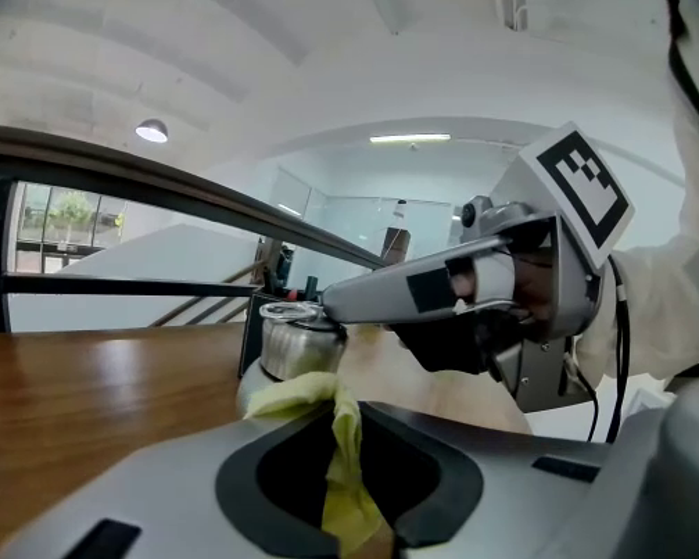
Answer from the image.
[request] depth of point (239, 147)
I need it in feet. Tell me briefly.
[reply] From the lens, point (239, 147) is about 9.1 ft away.
[request] What's the as-the-crow-flies distance from point (239, 147) to the container at (291, 350), in feet? Tell me briefly.
[reply] The 3D distance between point (239, 147) and the container at (291, 350) comes to 12.3 ft.
[request] Where along the depth axis is the container at (291, 350), counting from the camera, in feet? Tell me briefly.
[reply] The container at (291, 350) sits 0.3 ft from the camera.
[request] I'm trying to figure out if point (182, 411) or point (210, 156) is closer to the camera. Which? Tell me briefly.
[reply] Of the two, point (182, 411) and point (210, 156), the one nearest the camera is point (182, 411).
[request] which one is more distant point (340, 251) or point (334, 181)
Tell me briefly.
[reply] Looking at point (340, 251) and point (334, 181), the one further back is point (334, 181).
